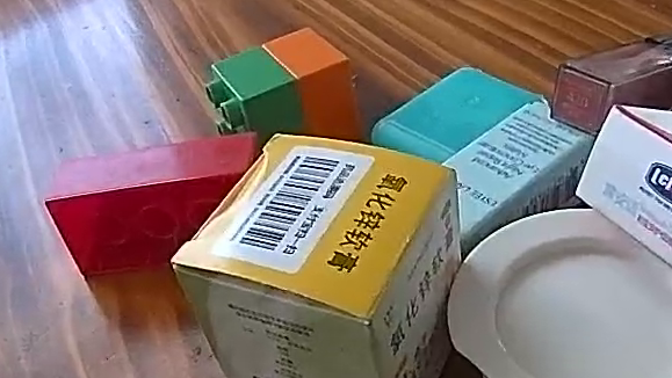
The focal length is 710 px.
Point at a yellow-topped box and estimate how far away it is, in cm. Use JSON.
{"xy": [318, 276], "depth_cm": 12.4}
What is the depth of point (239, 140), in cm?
19.1
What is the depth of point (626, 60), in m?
0.198
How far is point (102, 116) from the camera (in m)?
0.269
